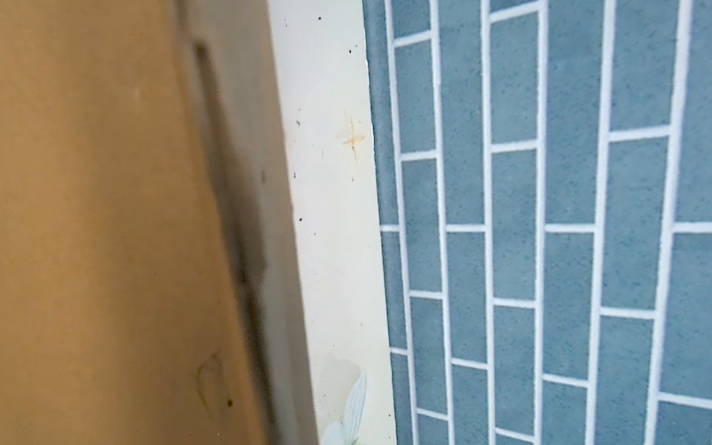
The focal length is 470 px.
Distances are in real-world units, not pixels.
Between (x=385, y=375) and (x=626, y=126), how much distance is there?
274 mm

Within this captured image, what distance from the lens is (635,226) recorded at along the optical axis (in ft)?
1.262

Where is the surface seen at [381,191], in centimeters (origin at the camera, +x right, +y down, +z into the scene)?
(2.3, -2.5, 48.3)

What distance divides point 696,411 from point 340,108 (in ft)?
1.146

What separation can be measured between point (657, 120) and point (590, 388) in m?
0.202

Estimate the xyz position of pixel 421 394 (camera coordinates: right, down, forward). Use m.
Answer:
(0.068, 0.174, 0.503)

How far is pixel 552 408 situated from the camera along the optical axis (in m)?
0.438

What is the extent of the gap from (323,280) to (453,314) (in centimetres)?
15.7

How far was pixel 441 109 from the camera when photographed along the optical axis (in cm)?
44.2

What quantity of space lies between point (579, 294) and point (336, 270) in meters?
0.198

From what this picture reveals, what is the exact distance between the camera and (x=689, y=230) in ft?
1.211

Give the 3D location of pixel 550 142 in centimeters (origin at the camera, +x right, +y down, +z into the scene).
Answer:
(14.7, -5.4, 40.3)

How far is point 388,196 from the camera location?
1.578 ft

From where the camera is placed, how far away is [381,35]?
45.7 centimetres

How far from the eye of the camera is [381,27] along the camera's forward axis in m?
0.456

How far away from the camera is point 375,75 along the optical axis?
0.466 m

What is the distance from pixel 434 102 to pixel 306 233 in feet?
0.560

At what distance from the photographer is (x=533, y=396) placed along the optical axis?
44.4 cm
